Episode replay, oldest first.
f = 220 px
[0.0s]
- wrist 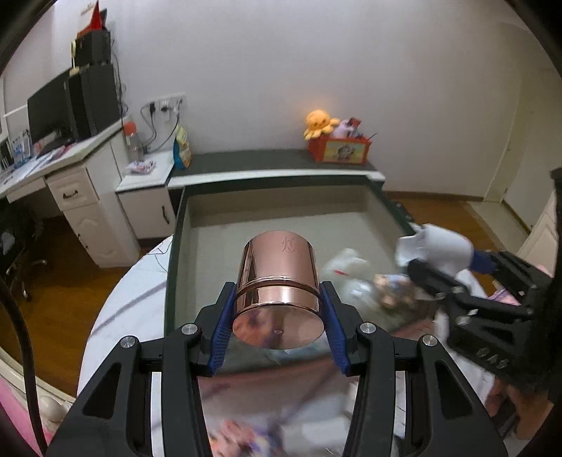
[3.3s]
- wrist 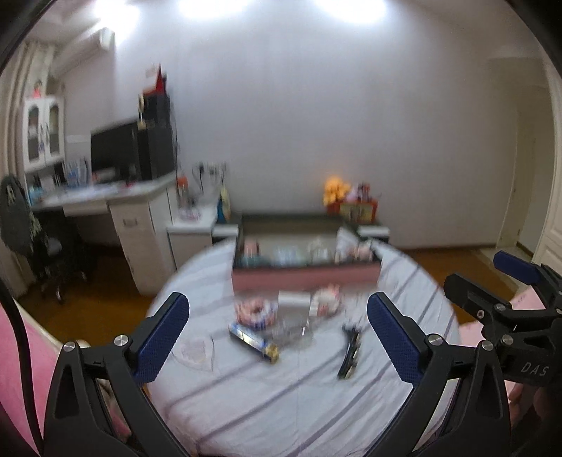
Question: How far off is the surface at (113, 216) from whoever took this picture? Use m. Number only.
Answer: 1.005

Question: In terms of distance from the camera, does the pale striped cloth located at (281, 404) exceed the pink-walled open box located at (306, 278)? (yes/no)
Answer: No

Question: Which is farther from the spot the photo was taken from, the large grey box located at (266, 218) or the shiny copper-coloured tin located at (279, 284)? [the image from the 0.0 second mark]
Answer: large grey box

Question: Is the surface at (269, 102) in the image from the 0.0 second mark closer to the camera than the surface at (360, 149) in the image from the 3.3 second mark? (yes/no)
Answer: Yes

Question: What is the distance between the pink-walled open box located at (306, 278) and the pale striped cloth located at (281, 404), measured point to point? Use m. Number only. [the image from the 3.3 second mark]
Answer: 0.219

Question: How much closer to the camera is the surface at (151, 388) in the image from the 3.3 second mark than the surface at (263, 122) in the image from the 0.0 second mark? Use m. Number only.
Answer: 0.957

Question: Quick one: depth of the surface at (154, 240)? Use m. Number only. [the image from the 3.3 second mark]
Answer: 1.100

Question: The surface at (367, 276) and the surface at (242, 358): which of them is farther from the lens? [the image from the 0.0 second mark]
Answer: surface at (367, 276)

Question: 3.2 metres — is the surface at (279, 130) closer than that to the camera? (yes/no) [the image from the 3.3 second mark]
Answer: Yes

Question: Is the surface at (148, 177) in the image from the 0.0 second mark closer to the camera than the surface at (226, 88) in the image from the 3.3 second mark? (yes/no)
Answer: Yes

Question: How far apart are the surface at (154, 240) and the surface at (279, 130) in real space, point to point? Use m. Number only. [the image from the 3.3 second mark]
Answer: 1.063

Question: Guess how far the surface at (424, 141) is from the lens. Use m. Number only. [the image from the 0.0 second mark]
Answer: 1.331

